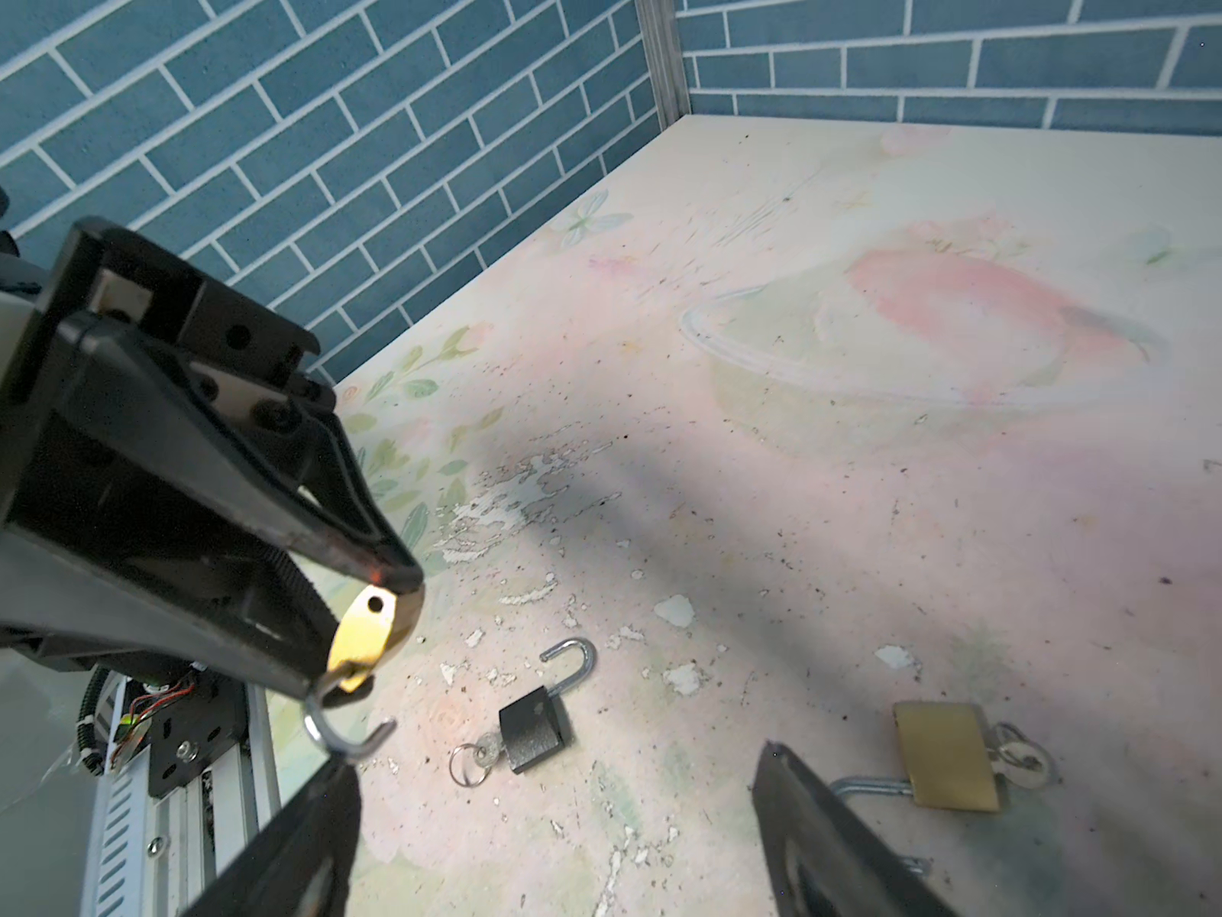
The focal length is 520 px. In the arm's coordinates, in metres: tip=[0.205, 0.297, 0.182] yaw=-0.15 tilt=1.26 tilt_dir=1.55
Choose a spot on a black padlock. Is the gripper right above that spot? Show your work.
Black padlock: at (530, 727)
Where the gripper would land: (701, 902)
Offset right in the image ≈ -0.070 m
Offset up in the image ≈ 0.069 m
Image right, in the arm's axes = (cos(yaw), sin(yaw)) = (cos(-0.15), sin(-0.15)) = (0.989, -0.149)
Image up, in the arm's axes = (-sin(yaw), cos(yaw)) = (0.149, 0.989)
Move = offset right × image right + offset up × image up = -0.070 × (0.989, -0.149) + 0.069 × (0.149, 0.989) = (-0.059, 0.079) m
Goal = tip + move = (0.205, 0.297) + (-0.059, 0.079) = (0.146, 0.376) m
Length of the move = √((-0.059)² + 0.079²) = 0.099 m
Lined up (within 0.02 m)? 0.099 ≥ 0.02, so no
